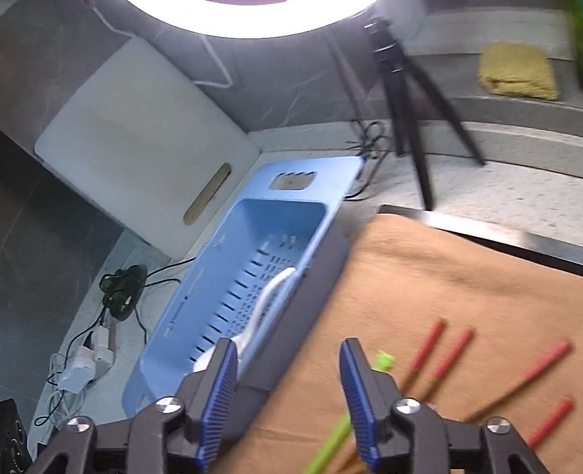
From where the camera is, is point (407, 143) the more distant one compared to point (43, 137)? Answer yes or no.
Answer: No
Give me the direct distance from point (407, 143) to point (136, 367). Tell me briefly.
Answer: Estimated: 16.4 inches.
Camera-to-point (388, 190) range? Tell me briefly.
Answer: 15.2 inches from the camera.
